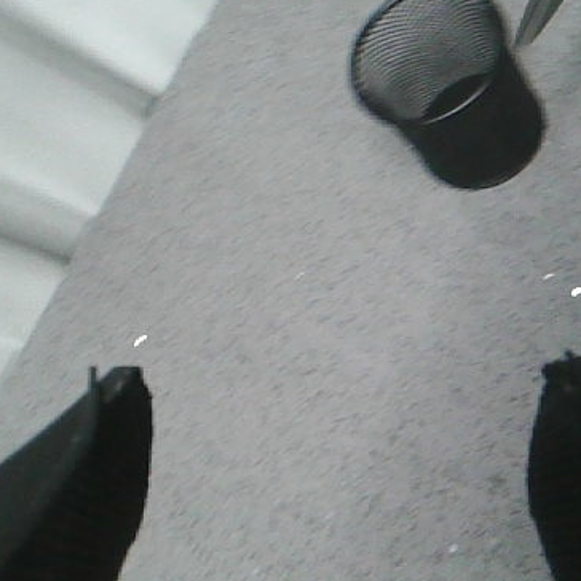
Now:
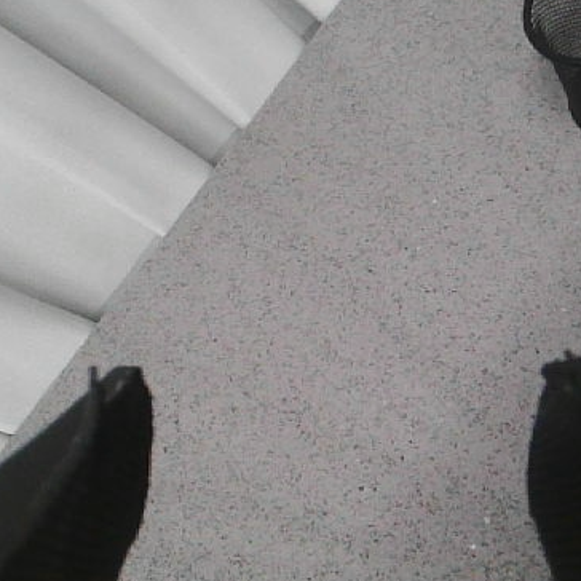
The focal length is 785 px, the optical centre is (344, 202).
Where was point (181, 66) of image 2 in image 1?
[6, 172]
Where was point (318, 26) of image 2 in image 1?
[155, 101]
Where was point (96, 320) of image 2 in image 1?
out of view
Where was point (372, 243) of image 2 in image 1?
[243, 329]
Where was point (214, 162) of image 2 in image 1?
[67, 258]
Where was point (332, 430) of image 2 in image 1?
[228, 542]
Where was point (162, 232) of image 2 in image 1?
[20, 345]
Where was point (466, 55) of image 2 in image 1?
[311, 115]
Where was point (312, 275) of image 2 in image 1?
[185, 373]
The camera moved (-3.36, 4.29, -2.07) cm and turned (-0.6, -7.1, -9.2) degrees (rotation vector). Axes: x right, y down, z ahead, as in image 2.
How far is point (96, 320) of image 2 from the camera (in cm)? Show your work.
Match in image 1: out of view, so can't triangulate
Depth ≈ 64.0 cm
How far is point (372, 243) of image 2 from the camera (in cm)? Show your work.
Match in image 1: (243, 329)
Lens distortion: small
Without the rotation = (243, 329) rotated by (0.6, 7.1, 9.2) degrees = (322, 310)
Parallax in y = 310 − 243 = 67 px
Pixels from centre = 310 − 202 = 108 px
Depth = (focal length × move down − pixels from centre × move ahead) / parallax = (785 × 4.29 − 108 × (-2.07)) / 67 = (3367.65 − (-223.56)) / 67 = 3591.21 / 67 = 53.6 cm
